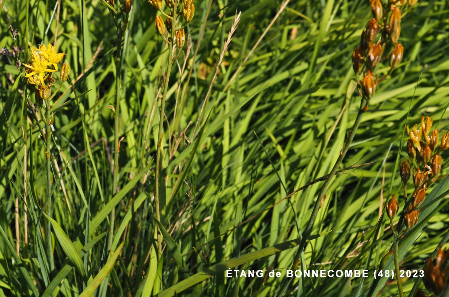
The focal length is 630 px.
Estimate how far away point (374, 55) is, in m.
0.264
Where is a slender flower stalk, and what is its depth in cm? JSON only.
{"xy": [49, 186], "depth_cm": 34.9}
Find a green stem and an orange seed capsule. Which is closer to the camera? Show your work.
Green stem: at (161, 131), depth ≈ 33.4 cm
Orange seed capsule: at (368, 85), depth ≈ 26.4 cm
Depths: 26.4 < 33.4
Closer to the camera: orange seed capsule
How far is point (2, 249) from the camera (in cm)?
40.1
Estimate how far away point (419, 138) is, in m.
0.296
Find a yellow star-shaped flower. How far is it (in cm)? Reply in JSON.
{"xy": [42, 63], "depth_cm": 33.6}
